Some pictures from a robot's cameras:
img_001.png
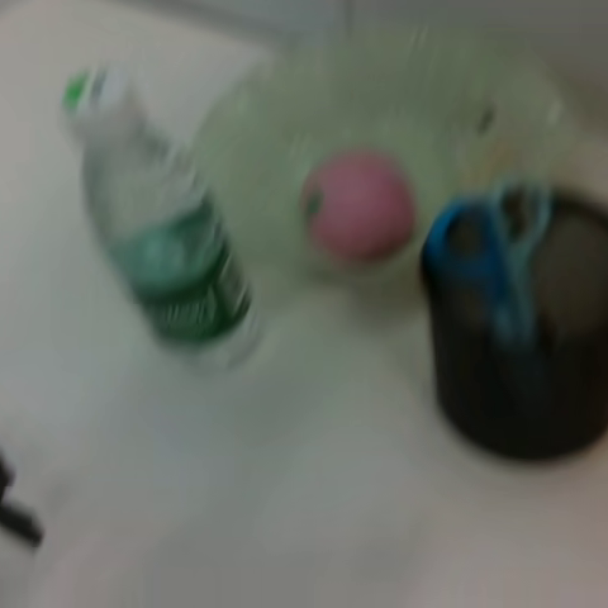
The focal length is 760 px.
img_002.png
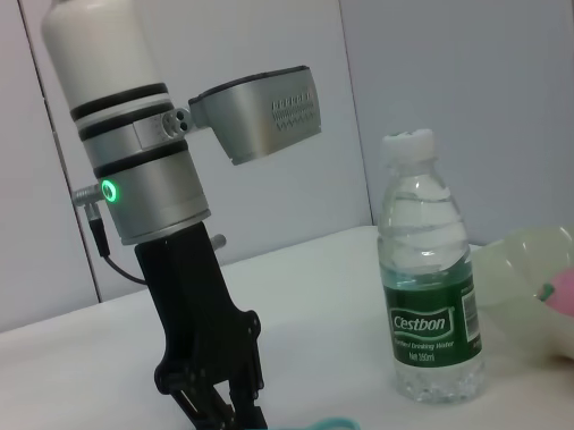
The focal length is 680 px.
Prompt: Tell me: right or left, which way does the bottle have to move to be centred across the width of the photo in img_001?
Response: right

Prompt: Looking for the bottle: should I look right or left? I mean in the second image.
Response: right

